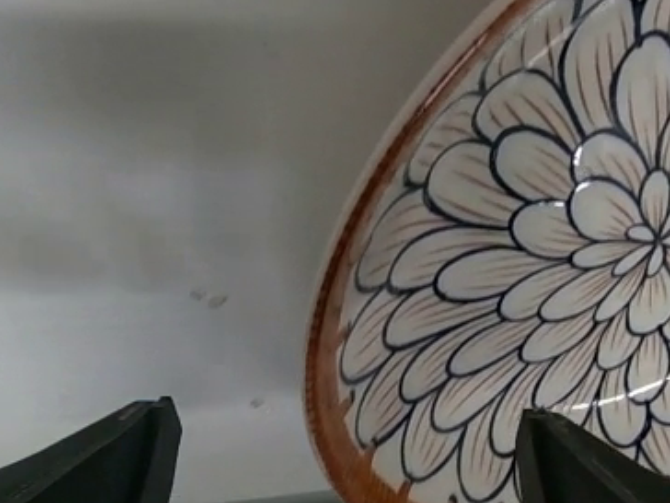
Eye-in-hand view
How much farther forward along the tool axis is the plate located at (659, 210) than the fingertips in cm?
Answer: That'd be 6.1 centimeters.
State the lateral offset of the plate with respect to the gripper tips. (in cm)
Answer: Estimate: 7.9 centimeters to the right.
